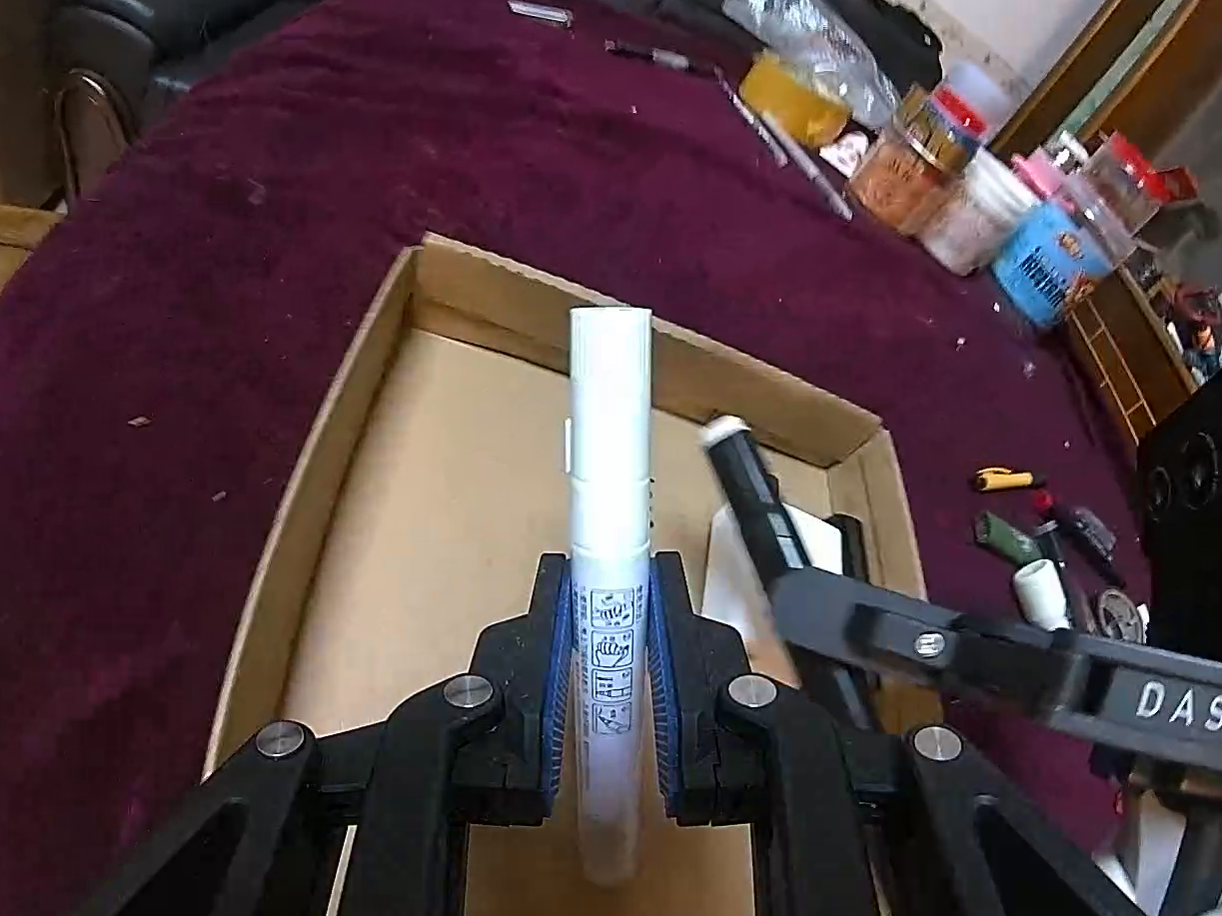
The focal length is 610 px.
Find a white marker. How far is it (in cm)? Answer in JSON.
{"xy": [611, 444], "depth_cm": 9.6}
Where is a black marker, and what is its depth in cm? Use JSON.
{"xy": [740, 472], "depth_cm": 14.7}
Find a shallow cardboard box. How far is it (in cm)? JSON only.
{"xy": [401, 304], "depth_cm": 18.6}
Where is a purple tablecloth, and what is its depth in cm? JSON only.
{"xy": [300, 162], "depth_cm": 22.6}
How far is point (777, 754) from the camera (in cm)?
6.2
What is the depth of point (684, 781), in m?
0.064
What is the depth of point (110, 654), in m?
0.108
